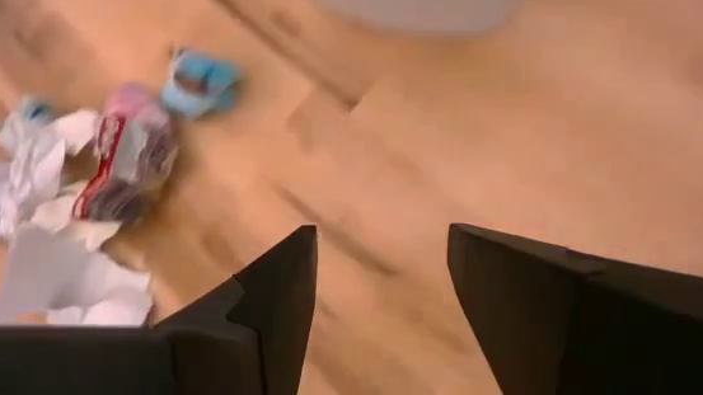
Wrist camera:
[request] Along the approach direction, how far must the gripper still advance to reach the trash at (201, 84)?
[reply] 0.18 meters
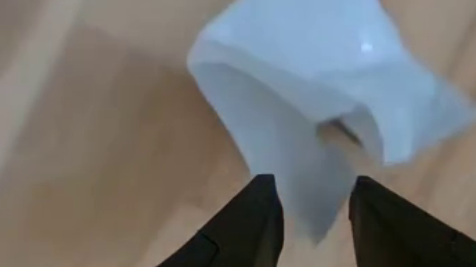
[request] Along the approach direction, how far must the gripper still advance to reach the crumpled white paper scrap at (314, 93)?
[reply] 0.03 meters
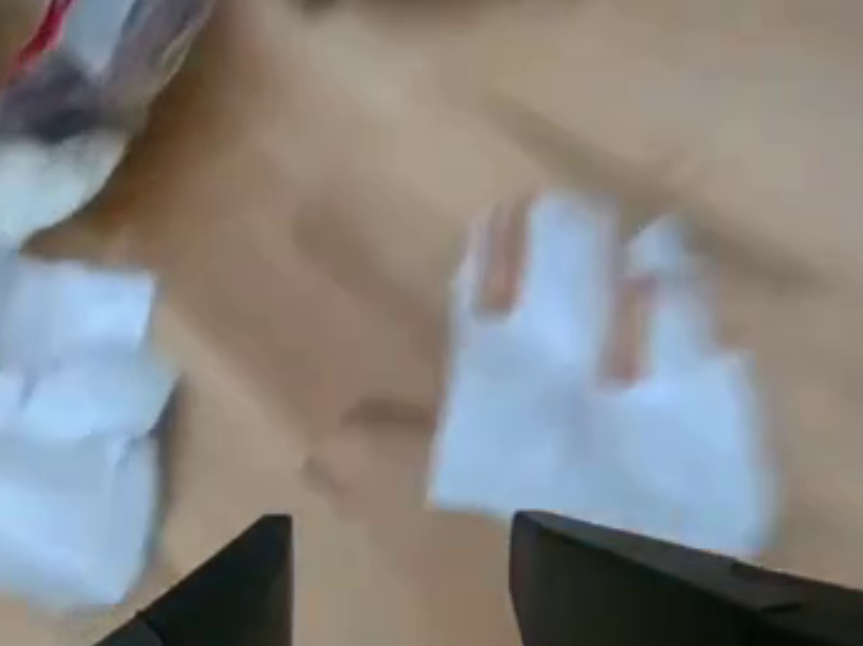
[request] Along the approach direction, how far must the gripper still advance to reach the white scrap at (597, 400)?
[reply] 0.08 meters
